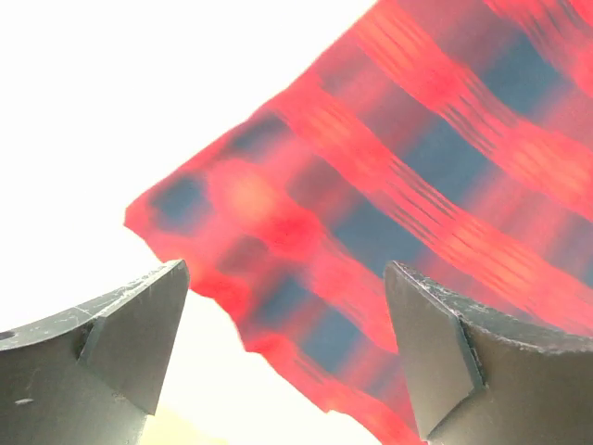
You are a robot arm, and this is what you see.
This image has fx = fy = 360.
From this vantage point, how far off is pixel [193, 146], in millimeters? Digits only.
299
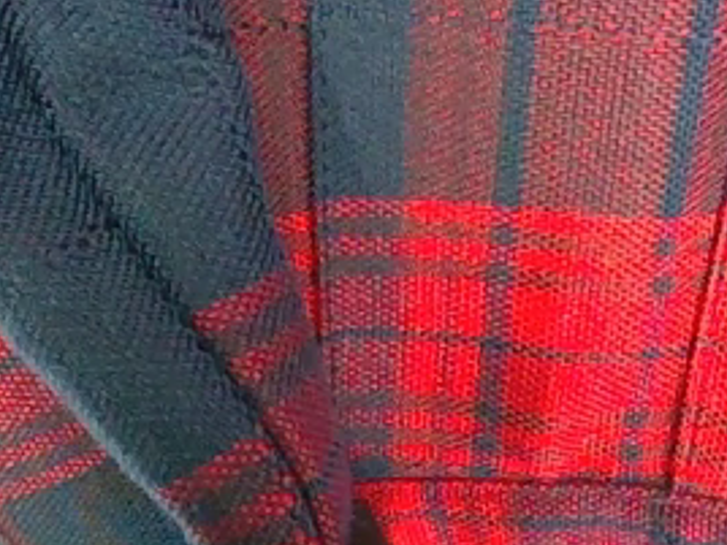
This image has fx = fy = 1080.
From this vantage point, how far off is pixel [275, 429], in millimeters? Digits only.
102
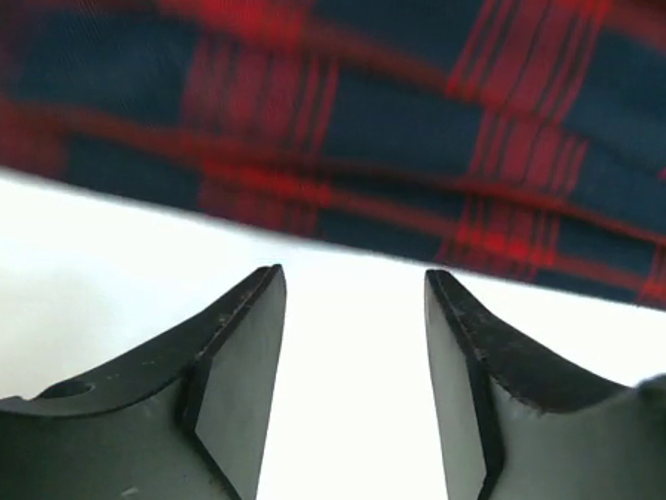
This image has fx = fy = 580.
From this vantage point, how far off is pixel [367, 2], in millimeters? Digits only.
149
